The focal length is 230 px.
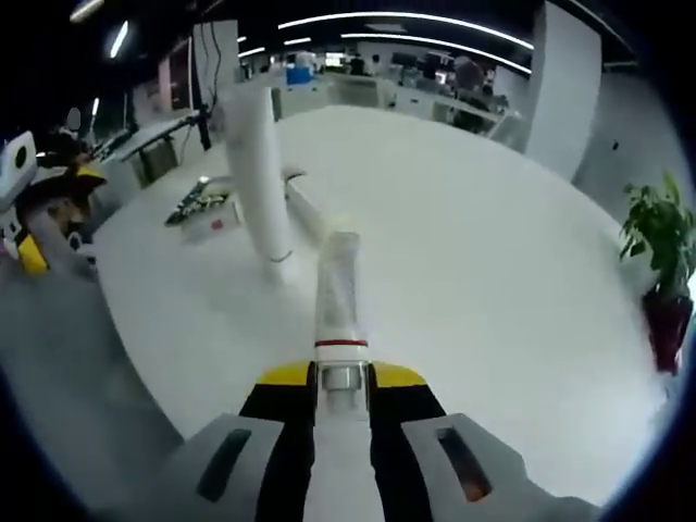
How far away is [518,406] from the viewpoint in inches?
5.51

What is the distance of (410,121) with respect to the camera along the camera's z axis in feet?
2.600

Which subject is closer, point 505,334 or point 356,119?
point 505,334

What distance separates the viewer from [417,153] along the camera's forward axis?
19.94 inches

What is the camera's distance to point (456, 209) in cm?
34.3

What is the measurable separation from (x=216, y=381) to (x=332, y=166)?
0.408m

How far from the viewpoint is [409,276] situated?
0.247m

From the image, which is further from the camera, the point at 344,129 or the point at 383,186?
the point at 344,129

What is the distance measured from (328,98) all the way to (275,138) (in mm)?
2563

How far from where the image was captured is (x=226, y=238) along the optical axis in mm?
285

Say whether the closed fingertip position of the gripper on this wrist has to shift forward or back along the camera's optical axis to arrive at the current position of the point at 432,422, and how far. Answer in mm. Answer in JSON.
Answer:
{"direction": "back", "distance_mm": 72}

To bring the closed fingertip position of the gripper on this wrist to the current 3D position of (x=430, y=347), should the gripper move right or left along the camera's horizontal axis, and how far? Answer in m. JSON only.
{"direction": "right", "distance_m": 0.068}

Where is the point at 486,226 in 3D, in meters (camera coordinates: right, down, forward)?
(0.230, -0.058, 0.318)

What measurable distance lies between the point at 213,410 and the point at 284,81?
3.445 meters

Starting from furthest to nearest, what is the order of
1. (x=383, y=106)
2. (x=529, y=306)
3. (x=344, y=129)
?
(x=383, y=106) > (x=344, y=129) > (x=529, y=306)

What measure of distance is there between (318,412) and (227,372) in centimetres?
8.7

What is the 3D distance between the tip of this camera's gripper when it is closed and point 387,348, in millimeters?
73

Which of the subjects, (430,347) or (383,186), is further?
(383,186)

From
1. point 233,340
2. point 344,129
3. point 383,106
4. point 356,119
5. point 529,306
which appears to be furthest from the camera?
point 383,106

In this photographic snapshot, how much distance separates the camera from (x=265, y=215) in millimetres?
177

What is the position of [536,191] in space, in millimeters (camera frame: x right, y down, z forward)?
(537, -198, 452)

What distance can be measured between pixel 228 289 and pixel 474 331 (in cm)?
26.3

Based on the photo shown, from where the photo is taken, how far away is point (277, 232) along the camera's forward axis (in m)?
0.193

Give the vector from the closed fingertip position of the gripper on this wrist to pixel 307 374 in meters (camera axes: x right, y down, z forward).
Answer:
(-0.027, -0.007, -0.036)

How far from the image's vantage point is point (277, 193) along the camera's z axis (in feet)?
0.554

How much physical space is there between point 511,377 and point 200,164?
732mm

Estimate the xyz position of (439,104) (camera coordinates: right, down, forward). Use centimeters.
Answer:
(99.6, -164.2, 182.8)
